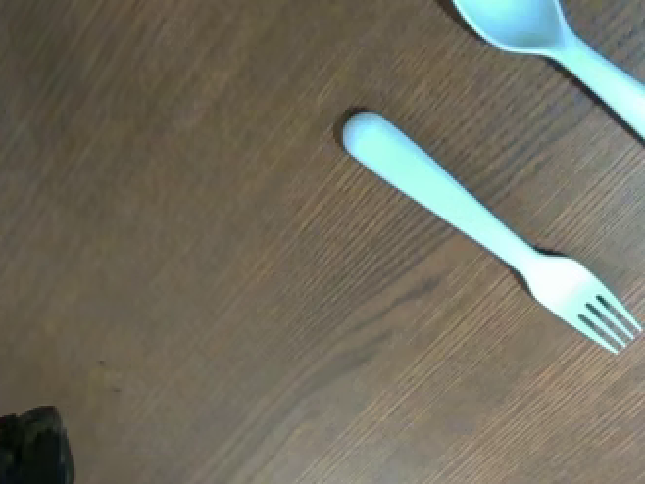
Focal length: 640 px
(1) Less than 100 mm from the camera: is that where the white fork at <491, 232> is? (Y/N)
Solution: N.
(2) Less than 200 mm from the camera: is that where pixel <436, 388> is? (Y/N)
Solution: N.
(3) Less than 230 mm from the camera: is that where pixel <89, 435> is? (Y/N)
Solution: N.
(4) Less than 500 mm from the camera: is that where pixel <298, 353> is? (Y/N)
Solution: Y.
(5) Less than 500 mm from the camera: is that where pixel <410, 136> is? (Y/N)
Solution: Y.
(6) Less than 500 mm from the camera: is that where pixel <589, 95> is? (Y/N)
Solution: Y.
